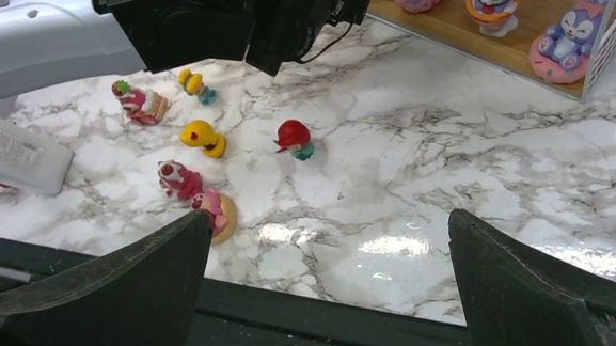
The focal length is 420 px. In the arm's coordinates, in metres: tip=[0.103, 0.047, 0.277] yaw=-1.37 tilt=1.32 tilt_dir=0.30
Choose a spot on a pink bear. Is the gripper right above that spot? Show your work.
Pink bear: pixel (179, 179)
Where the gripper would land: (445, 301)
Gap right in the image ≈ -0.285 m
Gap up in the image ≈ 0.146 m
Image right, in the arm's axes = (cos(yaw), sin(yaw)) = (cos(-1.37), sin(-1.37)) = (0.199, -0.980)
Image up, in the arm's axes = (-sin(yaw), cos(yaw)) = (0.980, 0.199)
Move = gap right * image right + gap up * image up = -0.285 * (0.199, -0.980) + 0.146 * (0.980, 0.199) = (0.086, 0.308) m
New position = tip + move = (0.103, 0.047) + (0.086, 0.308) = (0.189, 0.355) m
Length of the move = sqrt(0.086^2 + 0.308^2) = 0.320 m
Lined up (within 0.02 m)? 0.320 >= 0.02, so no
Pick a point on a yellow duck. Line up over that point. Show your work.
Yellow duck: pixel (203, 137)
Where the gripper would land: (445, 301)
Gap right in the image ≈ -0.257 m
Gap up in the image ≈ 0.196 m
Image right, in the arm's axes = (cos(yaw), sin(yaw)) = (cos(-1.37), sin(-1.37)) = (0.199, -0.980)
Image up, in the arm's axes = (-sin(yaw), cos(yaw)) = (0.980, 0.199)
Move = gap right * image right + gap up * image up = -0.257 * (0.199, -0.980) + 0.196 * (0.980, 0.199) = (0.141, 0.291) m
New position = tip + move = (0.103, 0.047) + (0.141, 0.291) = (0.244, 0.338) m
Length of the move = sqrt(0.141^2 + 0.291^2) = 0.323 m
Lined up to begin with (within 0.02 m)? 0.323 >= 0.02, so no
